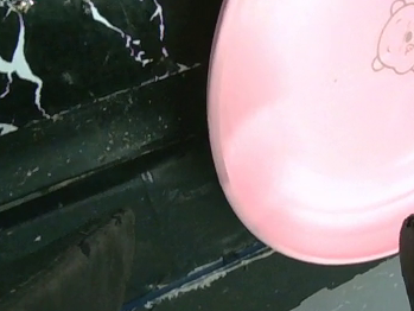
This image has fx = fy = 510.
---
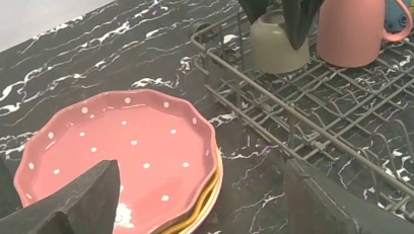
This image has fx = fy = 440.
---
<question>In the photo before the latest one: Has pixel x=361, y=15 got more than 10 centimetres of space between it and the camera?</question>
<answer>Yep.</answer>
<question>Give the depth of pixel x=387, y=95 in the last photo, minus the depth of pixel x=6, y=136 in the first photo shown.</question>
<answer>36.4 centimetres.</answer>
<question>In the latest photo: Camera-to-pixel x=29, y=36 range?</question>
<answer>Approx. 76.7 centimetres.</answer>
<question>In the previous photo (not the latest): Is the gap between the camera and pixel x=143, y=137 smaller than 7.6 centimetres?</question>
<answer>Nope.</answer>
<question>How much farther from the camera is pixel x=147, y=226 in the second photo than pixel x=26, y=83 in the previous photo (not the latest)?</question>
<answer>22.6 centimetres.</answer>
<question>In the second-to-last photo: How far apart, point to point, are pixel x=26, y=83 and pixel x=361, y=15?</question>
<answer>Approx. 11.7 centimetres.</answer>
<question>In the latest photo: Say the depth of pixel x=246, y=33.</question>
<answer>Approx. 66.7 centimetres.</answer>
